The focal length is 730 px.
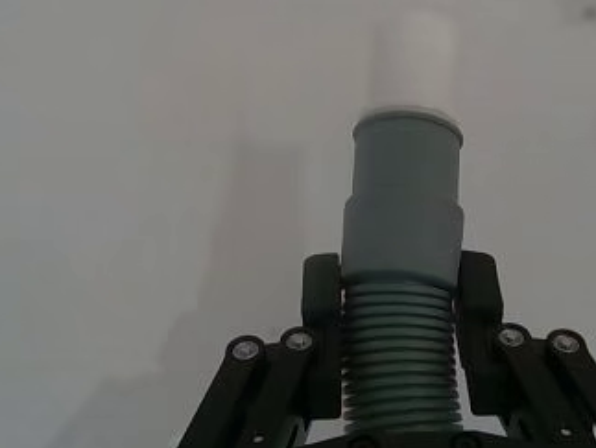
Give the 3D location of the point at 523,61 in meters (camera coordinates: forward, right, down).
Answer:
(0.255, 0.082, -0.059)

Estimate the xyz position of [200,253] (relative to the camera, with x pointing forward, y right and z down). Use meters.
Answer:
(0.245, -0.032, 0.010)

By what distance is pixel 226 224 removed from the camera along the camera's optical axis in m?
0.248

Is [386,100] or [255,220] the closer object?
[386,100]

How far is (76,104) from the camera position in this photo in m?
0.280

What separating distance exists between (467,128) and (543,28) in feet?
0.171

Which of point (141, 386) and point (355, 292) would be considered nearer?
point (355, 292)

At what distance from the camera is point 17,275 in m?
0.252

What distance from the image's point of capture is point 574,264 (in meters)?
0.220

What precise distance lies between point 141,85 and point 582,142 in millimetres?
162

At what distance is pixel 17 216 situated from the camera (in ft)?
0.861

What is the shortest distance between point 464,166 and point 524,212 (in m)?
0.026

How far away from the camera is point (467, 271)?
15.7 cm

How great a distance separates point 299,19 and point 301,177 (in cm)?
7.0

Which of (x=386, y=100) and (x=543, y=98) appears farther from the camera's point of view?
(x=543, y=98)

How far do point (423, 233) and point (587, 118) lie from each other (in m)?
0.119

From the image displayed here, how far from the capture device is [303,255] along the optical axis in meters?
0.238

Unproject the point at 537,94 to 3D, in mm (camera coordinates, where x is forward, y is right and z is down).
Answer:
(248, 85, -46)

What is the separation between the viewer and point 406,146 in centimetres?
16.0

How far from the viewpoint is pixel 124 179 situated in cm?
26.2

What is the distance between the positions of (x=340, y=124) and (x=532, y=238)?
0.256 feet
